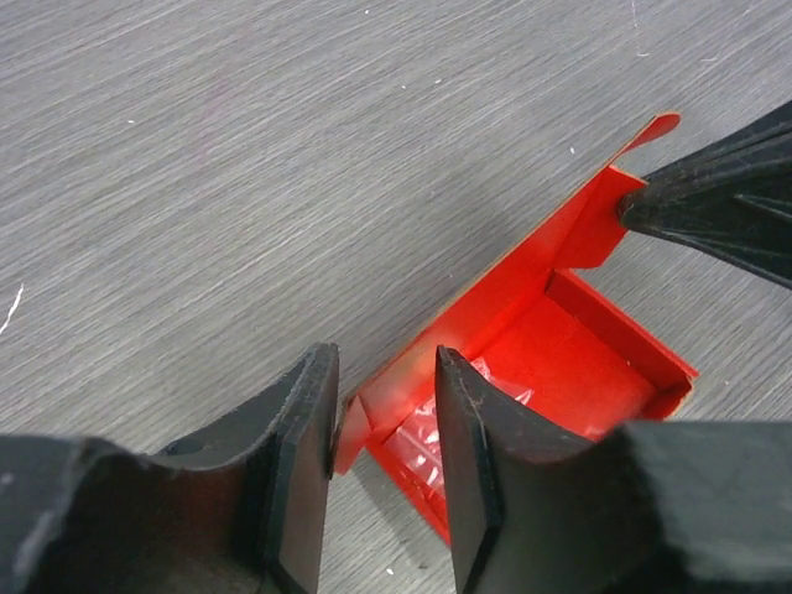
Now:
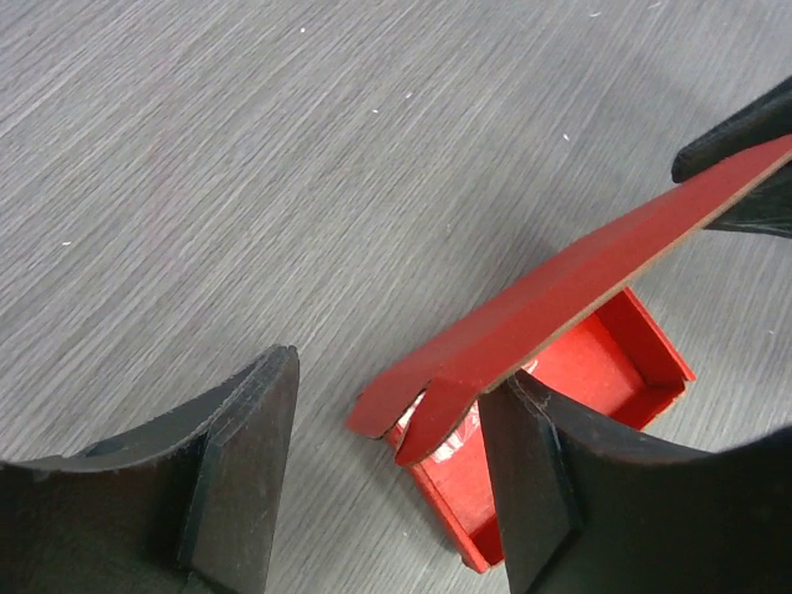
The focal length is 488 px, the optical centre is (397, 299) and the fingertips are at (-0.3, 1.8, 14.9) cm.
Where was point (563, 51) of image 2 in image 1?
[598, 78]
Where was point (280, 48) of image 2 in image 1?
[343, 21]
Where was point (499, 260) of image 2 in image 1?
[468, 233]
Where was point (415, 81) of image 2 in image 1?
[448, 71]
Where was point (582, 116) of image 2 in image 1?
[595, 137]
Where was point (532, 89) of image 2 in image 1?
[555, 103]
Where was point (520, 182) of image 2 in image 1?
[513, 175]
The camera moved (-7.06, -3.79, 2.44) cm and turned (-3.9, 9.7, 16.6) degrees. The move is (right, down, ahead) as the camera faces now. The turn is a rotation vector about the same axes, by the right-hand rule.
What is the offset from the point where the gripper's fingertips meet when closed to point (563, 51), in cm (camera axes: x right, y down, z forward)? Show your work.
Match in image 1: (598, 78)
Lens distortion: small
Corrected for the turn = (598, 78) rotated by (3.9, -9.7, -16.6) degrees = (439, 11)
Parallax in x = 439 − 563 = -124 px
Pixels from centre = 439 − 397 = 42 px
Depth = (focal length × move right − pixels from centre × move ahead) / parallax = (488 × (-7.06) − 42 × 2.44) / (-124) = (-3445.28 − 102.48) / (-124) = -3547.76 / (-124) = 28.6 cm
Right of the camera ≈ 9.9 cm
Down from the camera ≈ -14.7 cm
From the fingertips = (right, down, depth) − fingertips = (9.9, -14.7, 28.6) − (-0.3, 1.8, 14.9) = (10.2, -16.5, 13.7) cm
Is that point where the fingertips would close? no
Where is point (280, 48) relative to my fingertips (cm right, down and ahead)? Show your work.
Match in image 1: (343, 21)
Lens distortion: small
Corrected for the turn = (343, 21) rotated by (3.9, -9.7, -16.6) degrees = (163, 3)
Parallax in x = 163 − 280 = -117 px
Pixels from centre = 163 − 397 = -234 px
Depth = (focal length × move right − pixels from centre × move ahead) / parallax = (488 × (-7.06) − (-234) × 2.44) / (-117) = (-3445.28 − (-570.96)) / (-117) = -2874.32 / (-117) = 24.6 cm
Right of the camera ≈ -6.0 cm
Down from the camera ≈ -12.8 cm
From the fingertips = (right, down, depth) − fingertips = (-6.0, -12.8, 24.6) − (-0.3, 1.8, 14.9) = (-5.7, -14.6, 9.7) cm
Is that point where the fingertips would close? no
